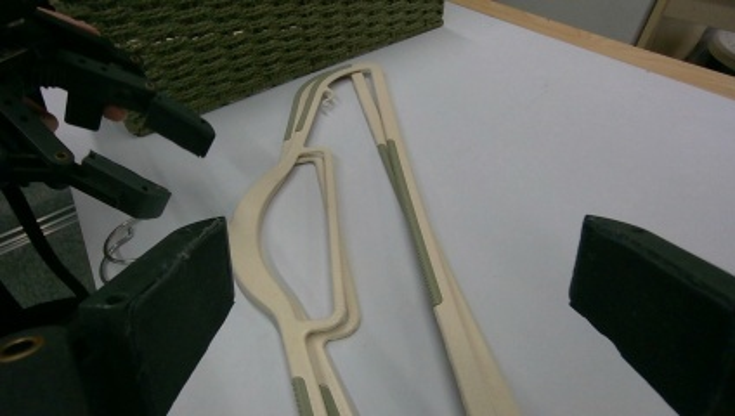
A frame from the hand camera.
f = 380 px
### Let me know the depth of the surface at (633, 156). Measure in mm. Format: JSON
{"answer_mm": 283}

### Estimate the distance between the camera and the basket located at (260, 44). Measure in mm. Format: JSON
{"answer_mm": 350}

### Tell me if the surface at (548, 130) is beyond 700 millimetres from the camera. Format: JSON
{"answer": false}

### Which is more close to camera, the surface at (229, 396) or the surface at (609, 134)? Format: JSON
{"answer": "surface at (229, 396)"}

### Which sits further from the lens, the surface at (82, 221) or the surface at (565, 253)? Format: JSON
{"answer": "surface at (82, 221)"}

### Need depth of the surface at (162, 51) from the camera. Measure in mm. Format: JSON
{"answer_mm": 307}

### how far apart the surface at (633, 156) and the basket located at (260, 44)
Measure in mm. Format: JSON
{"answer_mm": 329}

